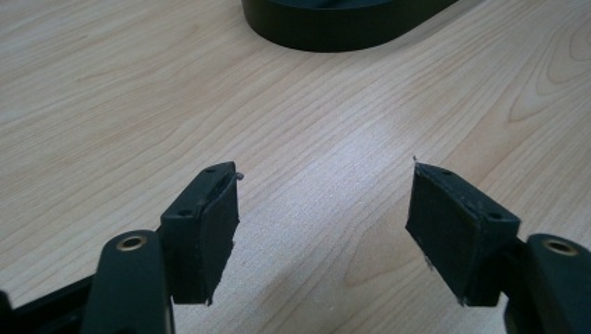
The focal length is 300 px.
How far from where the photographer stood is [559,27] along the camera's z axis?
0.688ft

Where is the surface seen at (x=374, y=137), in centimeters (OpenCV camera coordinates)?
(4.3, -1.7, 16.6)

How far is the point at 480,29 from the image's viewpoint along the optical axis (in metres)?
0.216

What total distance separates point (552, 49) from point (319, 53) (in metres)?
0.152

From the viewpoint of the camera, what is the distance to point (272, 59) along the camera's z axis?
8.43 inches

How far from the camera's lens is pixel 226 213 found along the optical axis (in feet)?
0.288

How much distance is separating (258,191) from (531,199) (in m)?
0.128

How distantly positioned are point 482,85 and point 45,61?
1.033 ft

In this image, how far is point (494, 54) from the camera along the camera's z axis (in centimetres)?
19.8

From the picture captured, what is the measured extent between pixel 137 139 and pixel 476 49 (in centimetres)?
22.7

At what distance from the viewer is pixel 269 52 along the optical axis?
8.63 inches

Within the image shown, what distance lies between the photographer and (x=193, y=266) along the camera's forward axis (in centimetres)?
7.1

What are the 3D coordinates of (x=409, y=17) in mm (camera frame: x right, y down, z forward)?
(79, -105, 211)

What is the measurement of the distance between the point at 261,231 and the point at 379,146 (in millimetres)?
77

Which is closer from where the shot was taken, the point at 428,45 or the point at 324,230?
the point at 324,230

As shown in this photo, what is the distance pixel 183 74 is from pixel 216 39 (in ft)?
0.144

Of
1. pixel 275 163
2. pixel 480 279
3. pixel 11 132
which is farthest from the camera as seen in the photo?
pixel 11 132

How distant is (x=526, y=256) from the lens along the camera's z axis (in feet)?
0.209

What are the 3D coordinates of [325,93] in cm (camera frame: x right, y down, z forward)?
(1.9, -4.6, 18.9)

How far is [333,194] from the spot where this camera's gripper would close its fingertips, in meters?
0.036

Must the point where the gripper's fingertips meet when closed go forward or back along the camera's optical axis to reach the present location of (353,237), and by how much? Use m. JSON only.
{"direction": "forward", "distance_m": 0.021}

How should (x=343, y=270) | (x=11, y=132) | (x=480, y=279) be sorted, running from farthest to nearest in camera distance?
(x=11, y=132)
(x=343, y=270)
(x=480, y=279)

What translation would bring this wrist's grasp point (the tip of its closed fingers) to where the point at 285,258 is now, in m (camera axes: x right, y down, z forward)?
(-0.014, 0.032, 0.018)

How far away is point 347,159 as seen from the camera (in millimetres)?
159

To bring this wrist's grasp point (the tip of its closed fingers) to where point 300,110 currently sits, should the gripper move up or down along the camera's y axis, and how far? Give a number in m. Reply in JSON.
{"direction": "up", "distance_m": 0.042}

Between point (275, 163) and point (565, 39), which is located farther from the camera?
point (565, 39)

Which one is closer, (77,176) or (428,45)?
(77,176)
